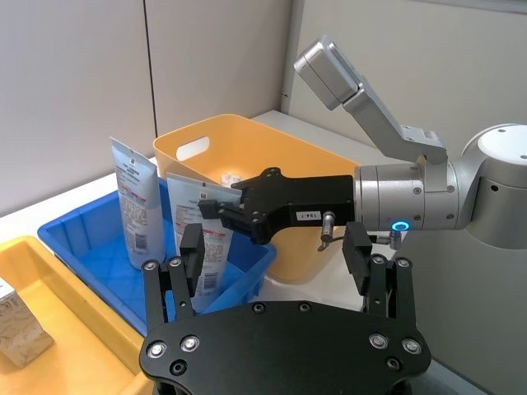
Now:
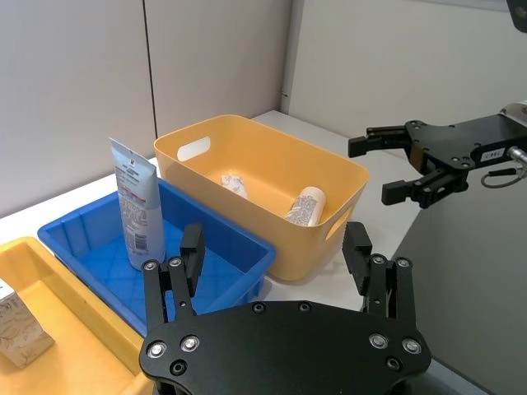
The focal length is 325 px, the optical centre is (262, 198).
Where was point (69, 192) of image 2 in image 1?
[69, 191]
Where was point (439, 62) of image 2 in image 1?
[439, 63]
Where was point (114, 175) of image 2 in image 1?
[114, 174]
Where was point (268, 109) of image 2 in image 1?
[267, 109]
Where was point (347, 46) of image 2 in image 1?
[347, 46]
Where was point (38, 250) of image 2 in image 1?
[38, 249]
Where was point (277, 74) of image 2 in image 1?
[277, 74]
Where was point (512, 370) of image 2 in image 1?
[511, 370]
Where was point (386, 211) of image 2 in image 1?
hidden
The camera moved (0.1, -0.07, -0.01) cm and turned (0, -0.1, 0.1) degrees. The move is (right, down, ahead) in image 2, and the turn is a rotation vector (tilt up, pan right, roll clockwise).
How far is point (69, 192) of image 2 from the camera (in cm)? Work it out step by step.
Same point in image 1: (69, 191)
Lens distortion: small
Corrected for the turn = (69, 191) rotated by (0, 0.1, -0.1) degrees = (70, 191)
Disparity in x = 70 - 69 = 1 px, too small to triangulate
Depth ~ 53.8 cm
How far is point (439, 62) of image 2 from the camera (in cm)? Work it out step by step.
Same point in image 1: (439, 63)
Lens distortion: small
Corrected for the turn = (439, 63) rotated by (0, 0.1, -0.1) degrees = (439, 63)
Disparity in y = 63 - 62 = 1 px, too small to triangulate
Depth ~ 71.2 cm
